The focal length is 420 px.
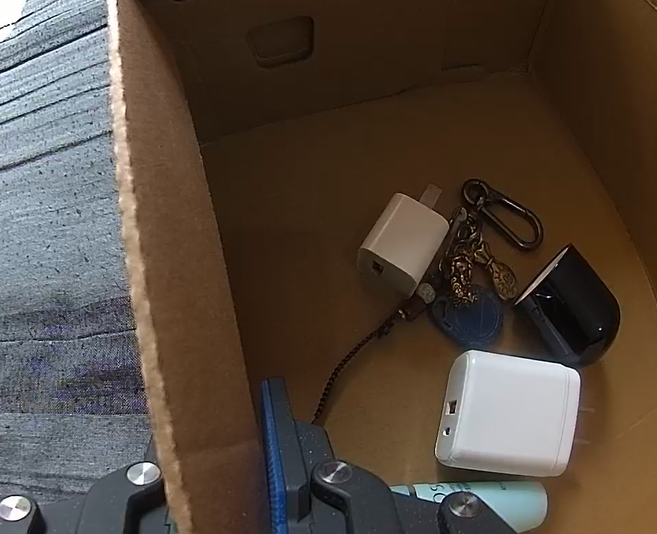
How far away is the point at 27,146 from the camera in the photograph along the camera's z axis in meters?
0.216

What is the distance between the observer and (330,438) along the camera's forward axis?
15.5 cm

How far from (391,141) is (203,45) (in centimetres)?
10.1

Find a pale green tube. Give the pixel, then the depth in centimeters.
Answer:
[503, 502], 12.6 centimeters

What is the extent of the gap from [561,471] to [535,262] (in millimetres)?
94

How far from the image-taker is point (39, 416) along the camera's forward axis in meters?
0.148

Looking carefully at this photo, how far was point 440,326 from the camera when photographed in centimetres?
17.0

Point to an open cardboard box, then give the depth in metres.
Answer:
(159, 248), 0.075 metres

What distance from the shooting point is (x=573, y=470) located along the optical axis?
149 millimetres

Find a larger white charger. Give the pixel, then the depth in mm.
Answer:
(510, 413), 134 mm

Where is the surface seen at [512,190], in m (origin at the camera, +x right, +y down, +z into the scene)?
(0.094, -0.038, 0.197)

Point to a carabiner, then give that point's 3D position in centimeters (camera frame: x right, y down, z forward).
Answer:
[481,194], at (7.4, -3.4, 19.2)

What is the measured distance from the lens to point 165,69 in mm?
119

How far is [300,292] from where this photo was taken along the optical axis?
0.177 m

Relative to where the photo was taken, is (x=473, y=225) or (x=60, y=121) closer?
(x=473, y=225)

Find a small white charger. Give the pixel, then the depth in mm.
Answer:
(400, 245), 157 mm

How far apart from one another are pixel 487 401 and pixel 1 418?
0.208 metres

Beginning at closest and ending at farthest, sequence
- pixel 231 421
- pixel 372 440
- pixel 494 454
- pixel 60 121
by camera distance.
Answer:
pixel 231 421 < pixel 494 454 < pixel 372 440 < pixel 60 121

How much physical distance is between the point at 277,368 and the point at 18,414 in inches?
4.87

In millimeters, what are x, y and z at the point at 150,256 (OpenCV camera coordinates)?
(-31, -2, 70)

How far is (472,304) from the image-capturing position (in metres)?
0.170

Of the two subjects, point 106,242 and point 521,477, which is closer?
point 521,477
